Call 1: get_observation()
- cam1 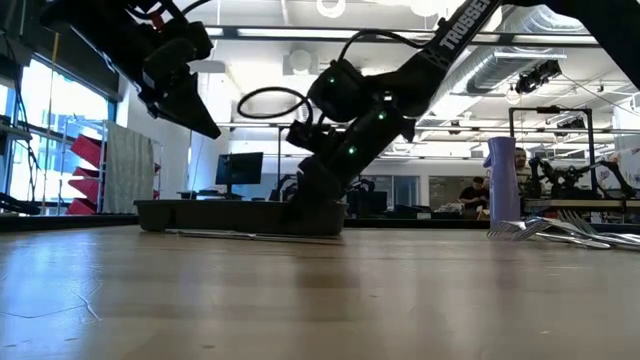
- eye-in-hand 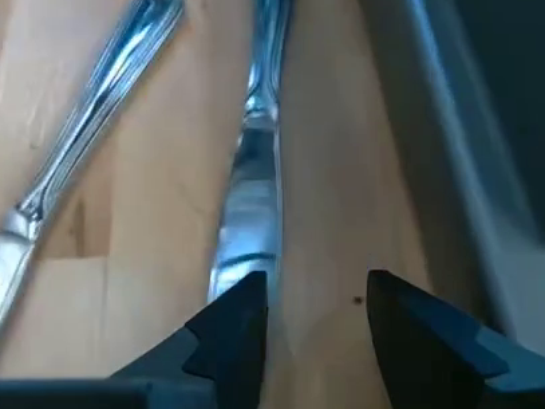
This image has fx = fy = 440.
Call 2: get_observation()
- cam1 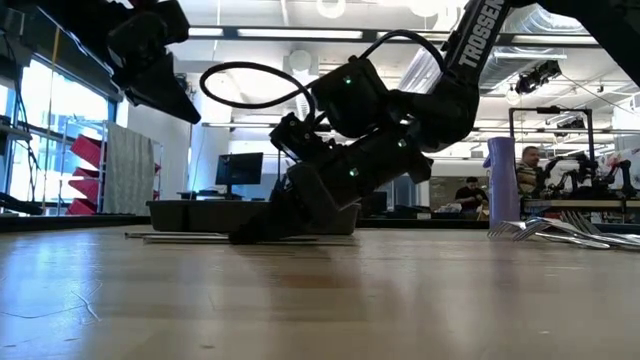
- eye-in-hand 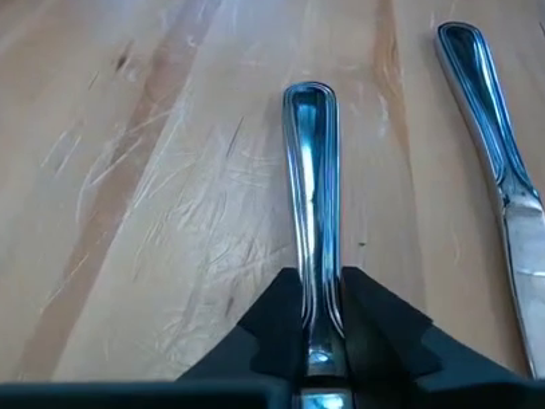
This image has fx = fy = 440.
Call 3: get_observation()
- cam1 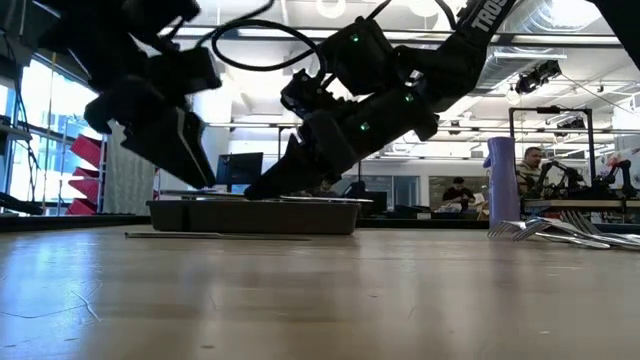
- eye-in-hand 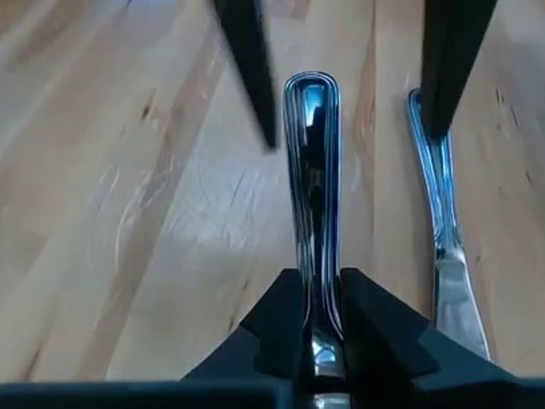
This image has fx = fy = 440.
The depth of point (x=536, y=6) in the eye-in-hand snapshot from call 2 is 23.5 centimeters.
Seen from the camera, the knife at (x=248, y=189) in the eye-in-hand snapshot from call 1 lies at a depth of 13.5 centimeters.
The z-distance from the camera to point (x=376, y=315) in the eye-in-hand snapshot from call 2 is 7.7 centimeters.
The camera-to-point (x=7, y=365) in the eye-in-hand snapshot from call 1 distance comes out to 11.2 centimeters.
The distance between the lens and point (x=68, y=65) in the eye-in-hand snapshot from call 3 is 25.5 centimeters.
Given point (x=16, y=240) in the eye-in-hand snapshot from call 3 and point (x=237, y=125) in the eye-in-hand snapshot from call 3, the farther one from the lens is point (x=237, y=125) in the eye-in-hand snapshot from call 3.
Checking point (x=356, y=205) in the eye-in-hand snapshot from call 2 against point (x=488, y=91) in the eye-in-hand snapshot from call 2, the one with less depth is point (x=356, y=205) in the eye-in-hand snapshot from call 2.
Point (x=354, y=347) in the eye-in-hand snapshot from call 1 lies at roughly 11.9 centimeters from the camera.
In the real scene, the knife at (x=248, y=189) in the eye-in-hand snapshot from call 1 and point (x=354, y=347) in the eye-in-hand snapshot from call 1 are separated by 5.6 centimeters, point to point.
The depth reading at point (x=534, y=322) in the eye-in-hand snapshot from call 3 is 15.5 centimeters.
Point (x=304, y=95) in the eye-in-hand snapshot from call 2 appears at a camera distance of 15.8 centimeters.
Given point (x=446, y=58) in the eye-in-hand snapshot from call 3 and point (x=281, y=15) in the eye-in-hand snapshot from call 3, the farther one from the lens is point (x=281, y=15) in the eye-in-hand snapshot from call 3.
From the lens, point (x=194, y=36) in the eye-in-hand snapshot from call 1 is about 16.3 centimeters away.
